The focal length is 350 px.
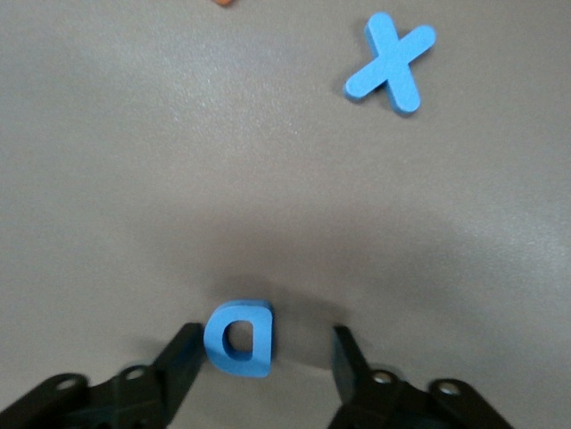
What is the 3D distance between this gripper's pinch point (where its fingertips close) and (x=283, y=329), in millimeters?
22

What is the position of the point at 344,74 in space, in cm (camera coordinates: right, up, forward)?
(2.2, 5.7, 13.6)

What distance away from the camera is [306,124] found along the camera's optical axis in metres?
0.139

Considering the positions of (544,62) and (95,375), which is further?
(95,375)

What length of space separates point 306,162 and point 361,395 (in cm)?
8.6

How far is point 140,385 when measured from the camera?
10.7cm

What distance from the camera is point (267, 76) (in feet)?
0.448

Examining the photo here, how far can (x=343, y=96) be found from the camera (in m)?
0.137

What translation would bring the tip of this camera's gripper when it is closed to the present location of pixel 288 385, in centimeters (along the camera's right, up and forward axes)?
(1.0, -1.2, -1.1)

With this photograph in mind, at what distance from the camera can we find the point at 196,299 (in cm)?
14.9

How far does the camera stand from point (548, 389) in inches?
5.94

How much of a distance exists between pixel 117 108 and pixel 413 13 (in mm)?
123

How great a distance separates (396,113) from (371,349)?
9.9 cm

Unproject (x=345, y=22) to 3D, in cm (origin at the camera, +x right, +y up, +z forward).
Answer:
(2.2, 7.6, 13.4)

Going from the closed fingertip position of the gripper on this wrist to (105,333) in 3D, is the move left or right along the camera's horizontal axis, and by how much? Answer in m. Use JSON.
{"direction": "left", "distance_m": 0.070}

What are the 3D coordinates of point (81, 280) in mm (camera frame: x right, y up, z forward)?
(-90, -27, 149)

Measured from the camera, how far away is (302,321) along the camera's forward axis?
0.149m

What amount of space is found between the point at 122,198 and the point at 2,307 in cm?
7.4

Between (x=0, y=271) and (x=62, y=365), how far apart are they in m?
0.050

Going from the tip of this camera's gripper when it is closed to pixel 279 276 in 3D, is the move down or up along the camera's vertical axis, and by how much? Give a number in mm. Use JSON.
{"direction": "up", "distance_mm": 38}

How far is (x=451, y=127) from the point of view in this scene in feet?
0.452

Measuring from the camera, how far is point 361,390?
107 mm

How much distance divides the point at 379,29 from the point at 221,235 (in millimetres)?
101
